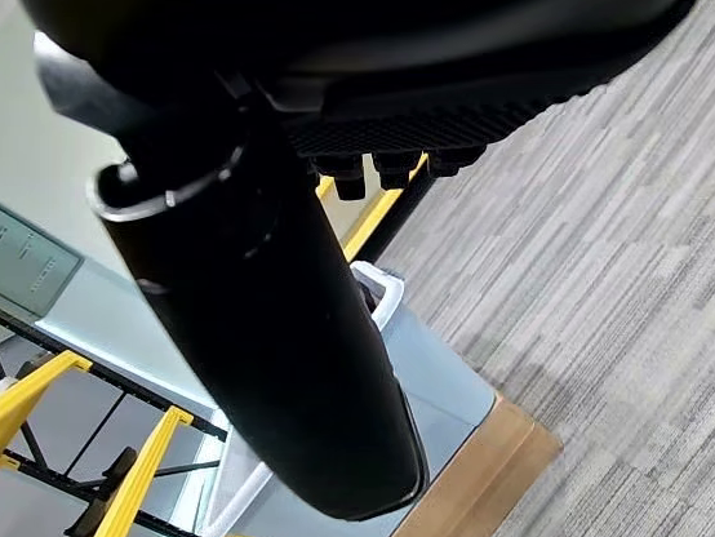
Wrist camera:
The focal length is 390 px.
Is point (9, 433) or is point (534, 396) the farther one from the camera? point (9, 433)
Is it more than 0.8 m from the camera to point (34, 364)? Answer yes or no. Yes
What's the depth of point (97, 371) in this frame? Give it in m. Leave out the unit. 1.264
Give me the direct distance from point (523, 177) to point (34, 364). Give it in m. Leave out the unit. 1.785
